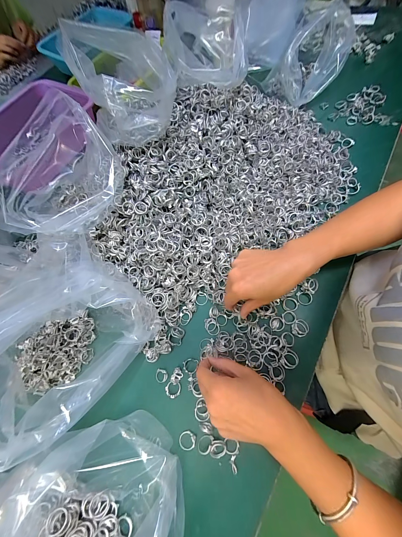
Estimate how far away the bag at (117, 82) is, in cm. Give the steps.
Edge pixels: (74, 20), (138, 146)
Real size ≈ 23.1 cm
Size in the image = sqrt((138 - 74)^2 + (146 - 20)^2) = 141 px
Focal length ≈ 220 px
Depth = focal length * real size / size in the image = 220 * 23.1 / 141 = 36.0 cm
